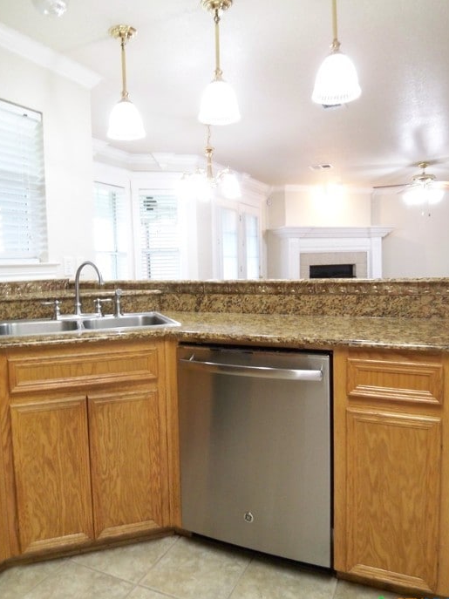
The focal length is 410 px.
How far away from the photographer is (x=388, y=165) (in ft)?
17.4

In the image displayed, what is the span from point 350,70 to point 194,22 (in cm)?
102

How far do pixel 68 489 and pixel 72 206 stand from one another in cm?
170

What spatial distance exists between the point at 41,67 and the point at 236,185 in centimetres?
183

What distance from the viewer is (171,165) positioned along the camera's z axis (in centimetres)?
469

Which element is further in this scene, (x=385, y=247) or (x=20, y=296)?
(x=385, y=247)

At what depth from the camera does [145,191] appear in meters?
4.71

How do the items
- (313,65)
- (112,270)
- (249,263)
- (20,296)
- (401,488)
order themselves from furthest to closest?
(249,263) → (112,270) → (313,65) → (20,296) → (401,488)

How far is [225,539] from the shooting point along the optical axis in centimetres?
169

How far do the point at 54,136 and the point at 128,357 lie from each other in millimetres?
1580

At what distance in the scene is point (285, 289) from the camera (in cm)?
212

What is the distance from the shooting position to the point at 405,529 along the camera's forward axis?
1.42 meters

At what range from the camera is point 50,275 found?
8.05 feet

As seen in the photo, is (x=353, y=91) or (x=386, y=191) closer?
(x=353, y=91)

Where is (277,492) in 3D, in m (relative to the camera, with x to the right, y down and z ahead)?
(0.20, 0.73, 1.57)

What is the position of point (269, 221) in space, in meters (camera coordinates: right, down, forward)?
(0.73, -1.27, 6.67)

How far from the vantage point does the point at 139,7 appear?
76.1 inches

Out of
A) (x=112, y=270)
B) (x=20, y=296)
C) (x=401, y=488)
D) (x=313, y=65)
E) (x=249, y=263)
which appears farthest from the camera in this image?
(x=249, y=263)

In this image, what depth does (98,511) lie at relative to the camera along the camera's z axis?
167 centimetres

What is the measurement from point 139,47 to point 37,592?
2.63 m

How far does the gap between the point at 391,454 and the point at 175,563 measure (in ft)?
3.12

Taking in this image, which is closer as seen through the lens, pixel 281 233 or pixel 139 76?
pixel 139 76

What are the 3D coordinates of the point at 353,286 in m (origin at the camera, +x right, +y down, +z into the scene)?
(0.62, -0.06, 1.99)
